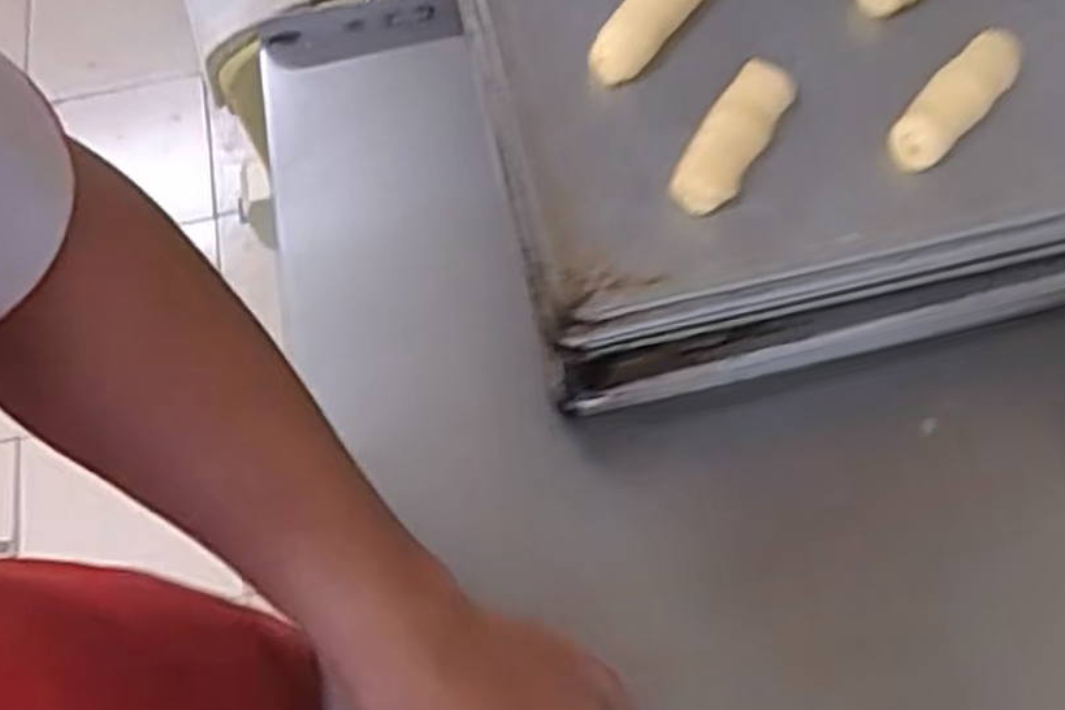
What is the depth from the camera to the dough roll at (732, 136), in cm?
47.5
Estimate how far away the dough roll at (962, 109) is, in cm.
49.0
